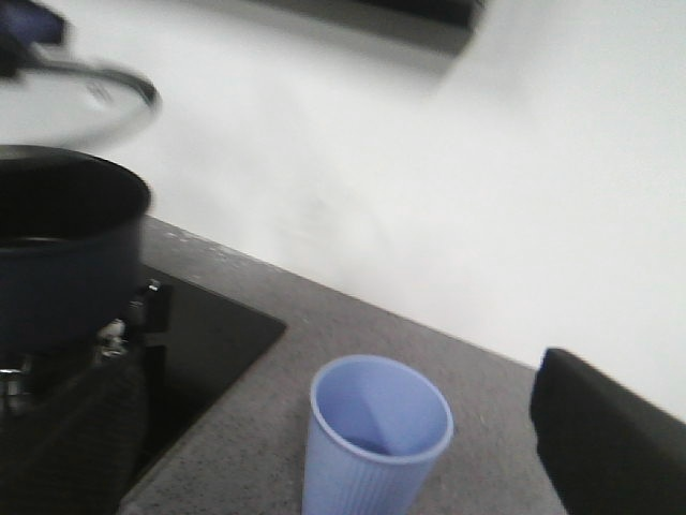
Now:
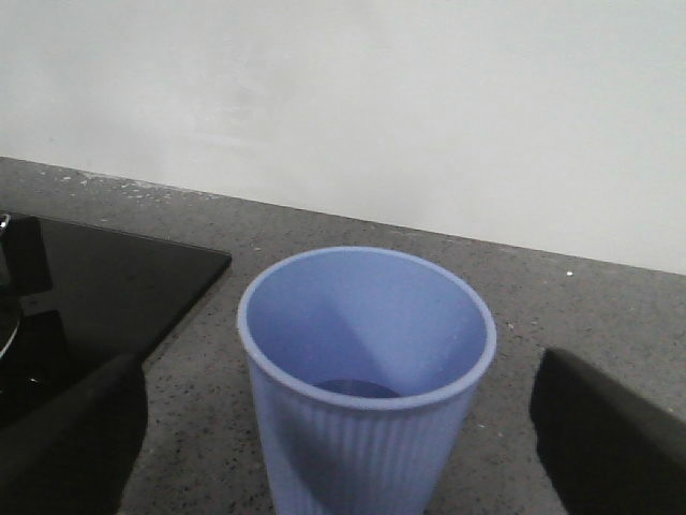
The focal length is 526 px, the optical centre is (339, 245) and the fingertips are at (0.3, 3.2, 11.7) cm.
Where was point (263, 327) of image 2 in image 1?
[323, 400]
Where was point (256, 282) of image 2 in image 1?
[324, 371]
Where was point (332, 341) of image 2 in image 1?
[358, 414]
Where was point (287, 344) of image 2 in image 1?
[330, 412]
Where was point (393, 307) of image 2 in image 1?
[398, 400]
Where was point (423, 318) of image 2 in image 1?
[414, 408]
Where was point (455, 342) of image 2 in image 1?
[429, 427]
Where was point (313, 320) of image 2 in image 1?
[350, 399]
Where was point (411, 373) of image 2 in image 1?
[400, 441]
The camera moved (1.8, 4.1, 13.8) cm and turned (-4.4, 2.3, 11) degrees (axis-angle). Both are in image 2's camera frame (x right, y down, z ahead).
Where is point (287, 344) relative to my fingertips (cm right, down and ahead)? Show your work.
In image 1: (330, 412)
Lens distortion: small
With the camera's turn undone = (330, 412) rotated by (4.4, -2.3, -11) degrees = (337, 369)
Parallax in x = 337 − 287 = 50 px
Pixels from centre = 337 − 339 = -2 px
Depth = (focal length × move right − pixels from centre × move ahead) ÷ parallax = (526 × 1.8 − (-2) × 13.8) ÷ 50 = (946.8 − (-27.6)) ÷ 50 = 974.4 ÷ 50 = 19.5 cm
Right of the camera = (x − centre x) × depth ÷ focal length = (287 − 339) × 19.5 ÷ 526 = -1.9 cm
Down from the camera = (y − centre y) × depth ÷ focal length = (344 − 245) × 19.5 ÷ 526 = 3.7 cm
From the fingertips = (right, down, depth) − fingertips = (-1.9, 3.7, 19.5) − (0.3, 3.2, 11.7) = (-2.2, 0.5, 7.8) cm
Between the fingers? no
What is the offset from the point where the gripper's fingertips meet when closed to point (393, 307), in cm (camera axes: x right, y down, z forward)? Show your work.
In image 1: (398, 400)
Lens distortion: small
With the camera's turn undone = (398, 400) rotated by (4.4, -2.3, -11) degrees = (400, 345)
Parallax in y = 345 − 307 = 38 px
Pixels from centre = 345 − 245 = 100 px
Depth = (focal length × move down − pixels from centre × move ahead) ÷ parallax = (526 × 4.1 − 100 × 13.8) ÷ 38 = (2156.6 − 1380) ÷ 38 = 776.6 ÷ 38 = 20.4 cm
Right of the camera = (x − centre x) × depth ÷ focal length = (393 − 339) × 20.4 ÷ 526 = 2.1 cm
Down from the camera = (y − centre y) × depth ÷ focal length = (307 − 245) × 20.4 ÷ 526 = 2.4 cm
From the fingertips = (right, down, depth) − fingertips = (2.1, 2.4, 20.4) − (0.3, 3.2, 11.7) = (1.8, -0.8, 8.7) cm
Between the fingers? no
